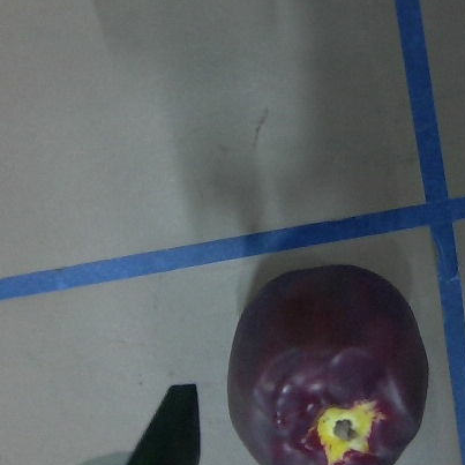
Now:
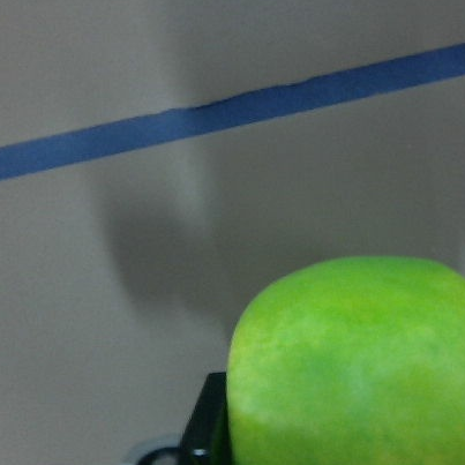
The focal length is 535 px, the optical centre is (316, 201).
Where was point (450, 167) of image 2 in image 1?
out of view
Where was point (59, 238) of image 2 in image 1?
out of view
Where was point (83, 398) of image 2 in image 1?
out of view
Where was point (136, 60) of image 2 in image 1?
out of view
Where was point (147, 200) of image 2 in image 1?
out of view
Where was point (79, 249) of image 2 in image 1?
out of view
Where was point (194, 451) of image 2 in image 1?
on the gripper
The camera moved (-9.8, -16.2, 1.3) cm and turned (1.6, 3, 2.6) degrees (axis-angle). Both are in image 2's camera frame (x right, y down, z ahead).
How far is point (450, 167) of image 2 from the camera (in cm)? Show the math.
Match in image 1: out of view, so can't triangulate
Depth by eye ≈ 18.1 cm
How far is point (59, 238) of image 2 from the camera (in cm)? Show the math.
Match in image 1: out of view, so can't triangulate
Depth by eye ≈ 17.5 cm
